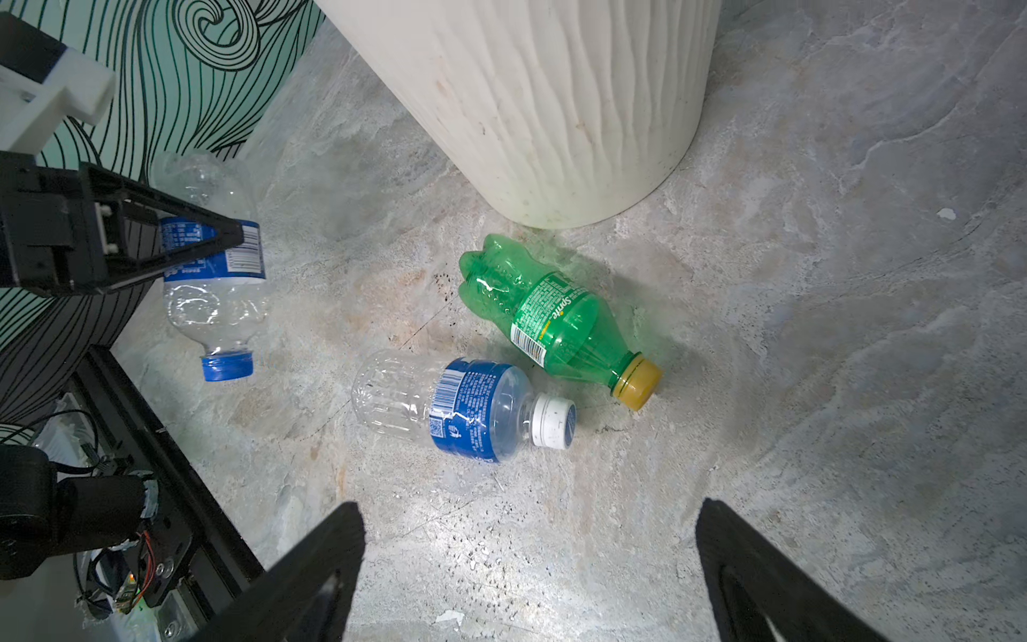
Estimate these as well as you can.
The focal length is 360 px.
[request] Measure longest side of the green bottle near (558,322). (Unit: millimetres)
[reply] About 166 mm.
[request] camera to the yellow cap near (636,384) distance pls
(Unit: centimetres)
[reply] Depth: 21.4 cm.
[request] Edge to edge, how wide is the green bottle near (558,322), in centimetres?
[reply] Something like 5.4 cm.
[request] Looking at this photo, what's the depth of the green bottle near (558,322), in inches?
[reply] The depth is 8.9 in.
